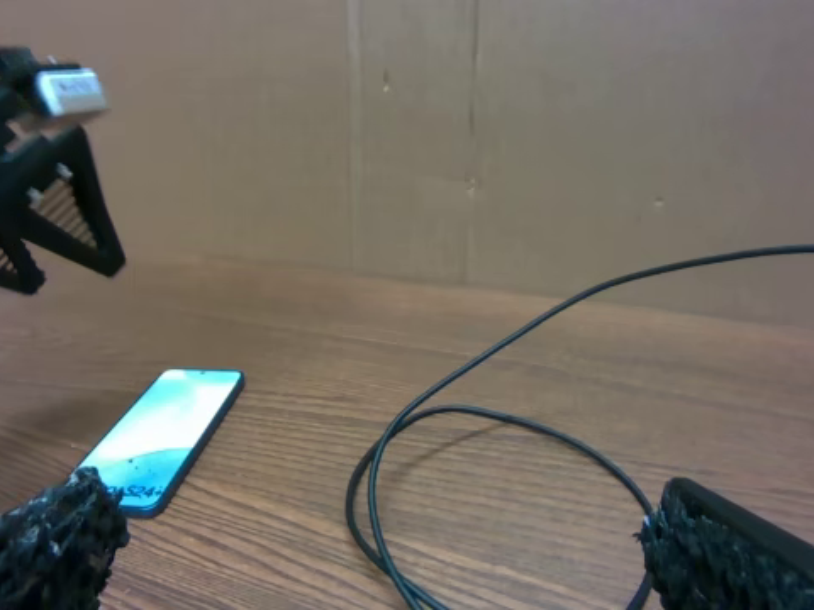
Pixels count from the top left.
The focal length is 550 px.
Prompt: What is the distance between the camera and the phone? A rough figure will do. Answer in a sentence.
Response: Its depth is about 0.38m.

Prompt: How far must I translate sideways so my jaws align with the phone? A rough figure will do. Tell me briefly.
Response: About 0.17m to the left, I think.

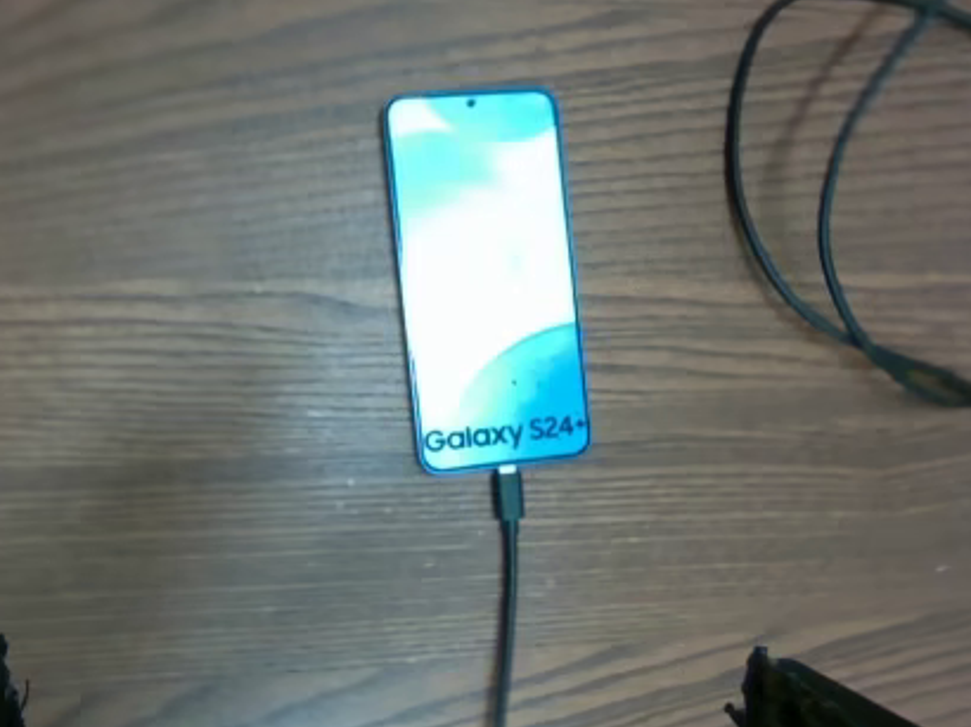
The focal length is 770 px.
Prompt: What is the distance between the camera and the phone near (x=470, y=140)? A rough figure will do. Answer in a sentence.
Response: Its depth is about 0.32m.

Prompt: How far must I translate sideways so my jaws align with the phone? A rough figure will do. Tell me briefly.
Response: About 0.04m to the right, I think.

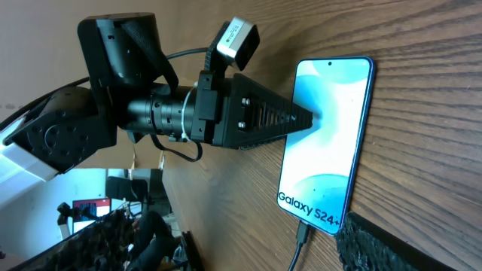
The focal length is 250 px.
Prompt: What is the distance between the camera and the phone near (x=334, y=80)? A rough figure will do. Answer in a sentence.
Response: Its depth is about 0.23m.

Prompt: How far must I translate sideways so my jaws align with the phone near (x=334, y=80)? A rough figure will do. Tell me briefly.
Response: About 0.09m to the right, I think.

